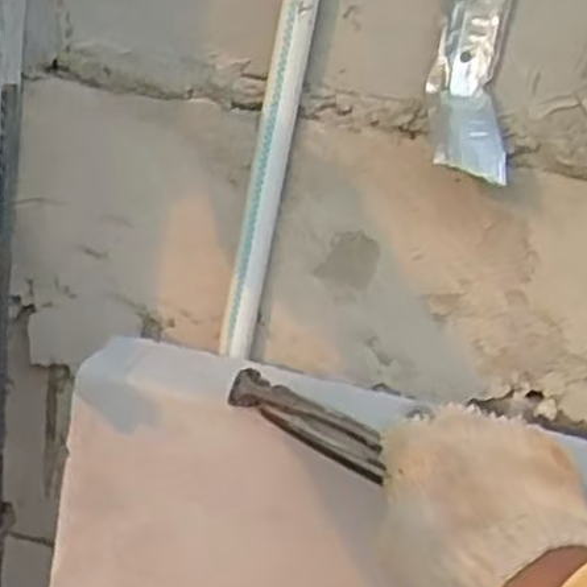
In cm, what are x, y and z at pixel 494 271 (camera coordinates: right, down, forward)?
(12.4, -1.4, 58.5)

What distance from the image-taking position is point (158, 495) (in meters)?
0.558

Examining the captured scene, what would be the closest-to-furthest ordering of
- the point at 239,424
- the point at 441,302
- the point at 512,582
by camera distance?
the point at 512,582 → the point at 239,424 → the point at 441,302

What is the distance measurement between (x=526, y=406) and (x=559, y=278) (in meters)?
0.089

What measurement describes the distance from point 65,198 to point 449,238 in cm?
25.8

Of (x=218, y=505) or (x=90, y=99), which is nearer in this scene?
(x=218, y=505)

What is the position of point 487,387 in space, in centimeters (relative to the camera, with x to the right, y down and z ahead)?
(12.5, 6.0, 60.8)

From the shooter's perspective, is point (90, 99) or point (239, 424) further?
point (90, 99)

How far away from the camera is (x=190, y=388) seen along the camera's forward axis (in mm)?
541

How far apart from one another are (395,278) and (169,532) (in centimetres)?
20.9

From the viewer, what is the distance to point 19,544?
2.336 feet

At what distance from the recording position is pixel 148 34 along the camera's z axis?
0.602m

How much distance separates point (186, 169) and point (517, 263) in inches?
8.65

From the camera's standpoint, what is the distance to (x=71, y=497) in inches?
22.43

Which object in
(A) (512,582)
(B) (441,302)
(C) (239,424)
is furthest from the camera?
(B) (441,302)

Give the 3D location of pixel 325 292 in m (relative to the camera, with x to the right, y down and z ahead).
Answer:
(0.021, -0.001, 0.612)

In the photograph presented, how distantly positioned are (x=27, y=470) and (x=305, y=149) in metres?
0.322

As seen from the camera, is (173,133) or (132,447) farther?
(173,133)

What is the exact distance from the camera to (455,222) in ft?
1.911

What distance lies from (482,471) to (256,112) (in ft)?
0.898

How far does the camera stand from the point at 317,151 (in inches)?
23.24

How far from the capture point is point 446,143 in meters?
0.518

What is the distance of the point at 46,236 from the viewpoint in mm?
643
